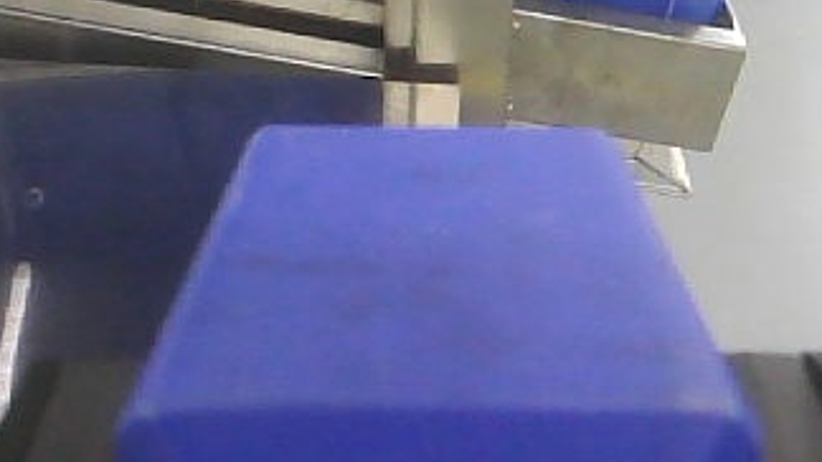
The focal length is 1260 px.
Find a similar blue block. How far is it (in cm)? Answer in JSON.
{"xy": [440, 435], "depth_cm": 7.9}
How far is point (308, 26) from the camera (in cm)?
65.4
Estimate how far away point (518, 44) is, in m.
0.655
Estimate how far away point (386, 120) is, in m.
0.598
